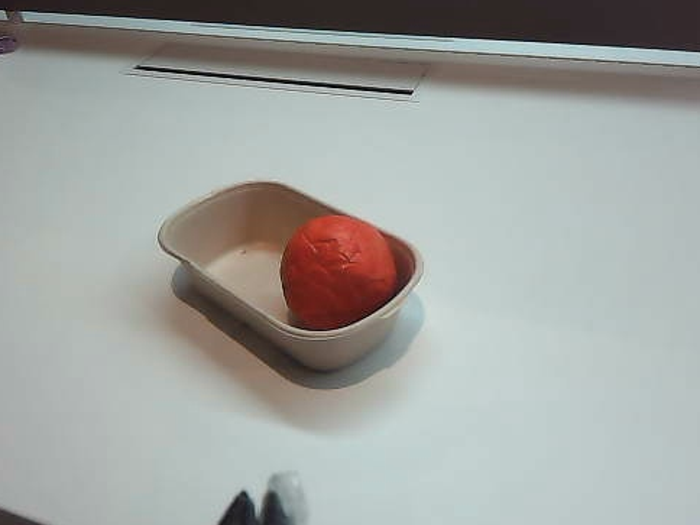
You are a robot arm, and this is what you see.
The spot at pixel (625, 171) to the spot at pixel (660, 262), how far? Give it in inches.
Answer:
5.2 inches.
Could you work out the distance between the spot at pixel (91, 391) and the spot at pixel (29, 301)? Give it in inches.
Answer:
4.6 inches.
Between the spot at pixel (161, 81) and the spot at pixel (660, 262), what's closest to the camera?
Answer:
The spot at pixel (660, 262).
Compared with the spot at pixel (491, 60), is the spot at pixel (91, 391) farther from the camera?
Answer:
No.
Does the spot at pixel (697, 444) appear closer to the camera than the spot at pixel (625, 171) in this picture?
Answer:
Yes.
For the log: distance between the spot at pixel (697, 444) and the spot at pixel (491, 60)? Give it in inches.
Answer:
22.4 inches.
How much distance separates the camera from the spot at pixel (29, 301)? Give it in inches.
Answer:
18.9 inches.
